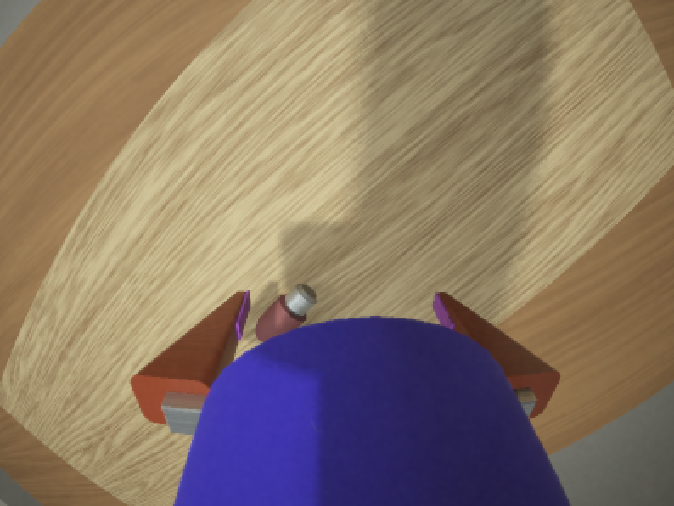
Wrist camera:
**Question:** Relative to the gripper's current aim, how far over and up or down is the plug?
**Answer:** left by 26 millimetres; down by 38 millimetres

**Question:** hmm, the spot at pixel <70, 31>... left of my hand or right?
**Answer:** left

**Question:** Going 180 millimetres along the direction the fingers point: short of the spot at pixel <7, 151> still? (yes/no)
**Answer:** no

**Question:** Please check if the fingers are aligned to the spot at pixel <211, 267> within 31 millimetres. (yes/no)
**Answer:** no

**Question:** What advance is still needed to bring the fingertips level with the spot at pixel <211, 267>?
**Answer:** 70 millimetres

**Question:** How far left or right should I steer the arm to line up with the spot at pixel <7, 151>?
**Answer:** left by 219 millimetres

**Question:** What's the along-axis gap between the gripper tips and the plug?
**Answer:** 48 millimetres

